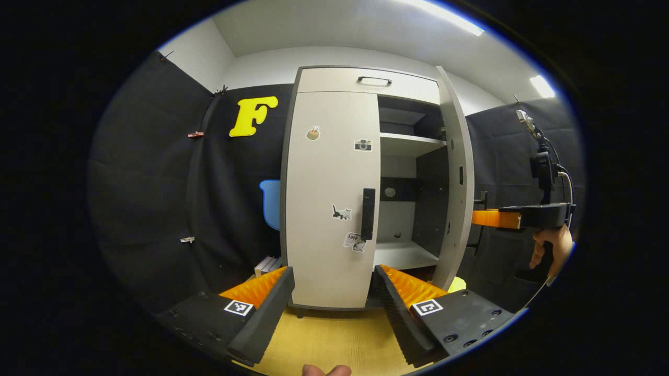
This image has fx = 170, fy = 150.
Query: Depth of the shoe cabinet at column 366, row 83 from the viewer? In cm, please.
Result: About 44.5 cm
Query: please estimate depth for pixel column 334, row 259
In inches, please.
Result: About 17.9 in
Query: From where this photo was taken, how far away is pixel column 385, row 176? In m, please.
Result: About 0.738 m
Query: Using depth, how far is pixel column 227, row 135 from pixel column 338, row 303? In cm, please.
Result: About 112.4 cm
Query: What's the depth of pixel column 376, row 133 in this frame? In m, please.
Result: About 0.440 m
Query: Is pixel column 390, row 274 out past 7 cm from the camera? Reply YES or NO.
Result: YES
